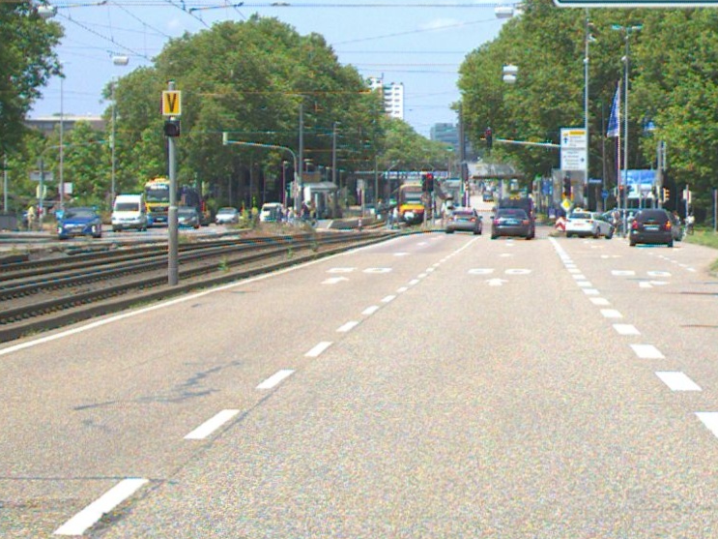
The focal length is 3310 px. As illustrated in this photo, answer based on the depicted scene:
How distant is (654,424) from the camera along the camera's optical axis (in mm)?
20484

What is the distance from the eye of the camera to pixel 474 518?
48.1 ft

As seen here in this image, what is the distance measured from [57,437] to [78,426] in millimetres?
948

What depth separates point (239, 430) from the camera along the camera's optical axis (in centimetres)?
1989

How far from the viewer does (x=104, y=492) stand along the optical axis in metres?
15.5

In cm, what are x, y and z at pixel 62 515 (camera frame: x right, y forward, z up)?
(-129, 1455, -106)

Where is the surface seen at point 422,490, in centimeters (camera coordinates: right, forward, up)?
(31, 1594, -105)

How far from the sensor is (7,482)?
16355 millimetres

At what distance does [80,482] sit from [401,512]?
6.55 ft

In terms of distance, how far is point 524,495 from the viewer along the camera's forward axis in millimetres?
15757

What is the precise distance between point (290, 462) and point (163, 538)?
383 cm

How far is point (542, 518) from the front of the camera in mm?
14644

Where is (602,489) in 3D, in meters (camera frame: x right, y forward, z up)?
(1.18, 16.08, -1.06)

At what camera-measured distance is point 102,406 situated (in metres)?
21.8

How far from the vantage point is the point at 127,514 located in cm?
1466

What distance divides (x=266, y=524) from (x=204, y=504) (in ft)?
2.90

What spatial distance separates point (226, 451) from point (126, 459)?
0.99m
